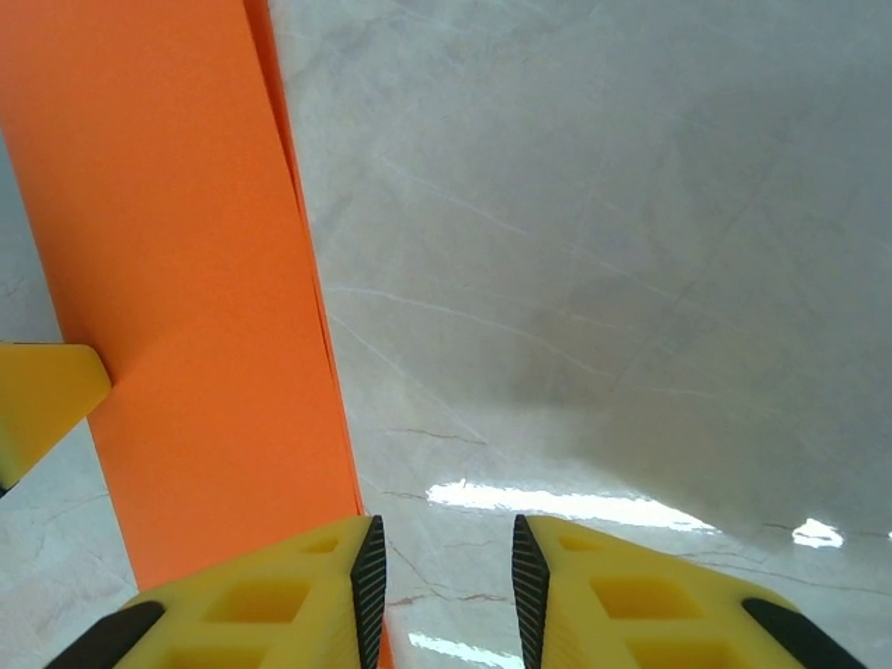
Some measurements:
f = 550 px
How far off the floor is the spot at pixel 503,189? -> 0.00 m
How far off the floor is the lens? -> 0.10 m
